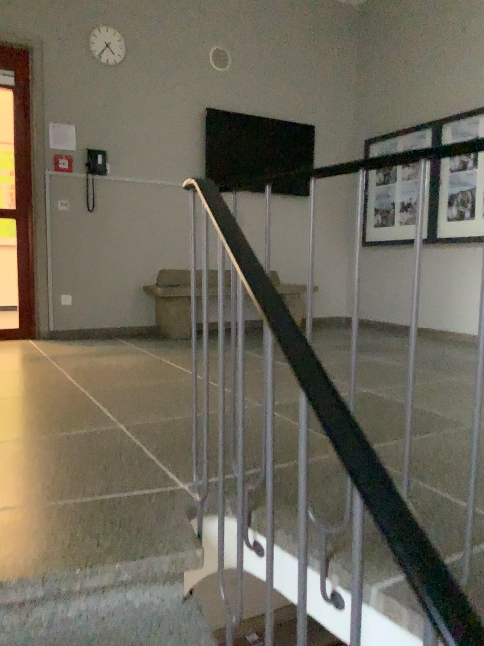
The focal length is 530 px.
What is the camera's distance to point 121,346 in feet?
14.4

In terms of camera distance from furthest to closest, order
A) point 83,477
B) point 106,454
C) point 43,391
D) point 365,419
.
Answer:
point 43,391 → point 365,419 → point 106,454 → point 83,477

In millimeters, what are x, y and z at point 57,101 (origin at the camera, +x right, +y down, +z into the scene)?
(-1538, -1804, 4492)

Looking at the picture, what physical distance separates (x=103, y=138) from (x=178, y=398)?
9.83 feet

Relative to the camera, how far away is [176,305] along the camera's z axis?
4832 millimetres

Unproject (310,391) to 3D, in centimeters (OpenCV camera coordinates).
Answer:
(10, 10, 74)

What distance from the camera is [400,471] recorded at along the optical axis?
1.74 m

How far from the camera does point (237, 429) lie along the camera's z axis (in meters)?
1.14

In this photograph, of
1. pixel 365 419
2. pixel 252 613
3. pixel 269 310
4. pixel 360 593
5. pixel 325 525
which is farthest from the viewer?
pixel 365 419

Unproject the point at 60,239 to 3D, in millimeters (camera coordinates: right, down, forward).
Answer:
(-1561, -658, 4625)

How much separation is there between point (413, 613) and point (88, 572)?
734 millimetres

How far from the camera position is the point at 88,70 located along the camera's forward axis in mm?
4594

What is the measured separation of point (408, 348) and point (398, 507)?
0.57 metres

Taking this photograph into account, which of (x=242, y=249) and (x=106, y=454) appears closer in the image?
(x=242, y=249)

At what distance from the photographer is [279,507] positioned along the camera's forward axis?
5.24 feet

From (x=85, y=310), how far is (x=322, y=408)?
4.35 meters

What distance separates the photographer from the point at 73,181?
15.1 feet

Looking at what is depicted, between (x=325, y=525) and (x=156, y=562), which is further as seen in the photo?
(x=325, y=525)

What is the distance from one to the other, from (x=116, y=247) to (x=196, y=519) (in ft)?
12.1

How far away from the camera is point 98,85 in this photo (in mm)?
4656

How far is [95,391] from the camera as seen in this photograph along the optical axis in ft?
9.16

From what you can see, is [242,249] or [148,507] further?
[148,507]

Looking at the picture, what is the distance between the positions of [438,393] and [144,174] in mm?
3383
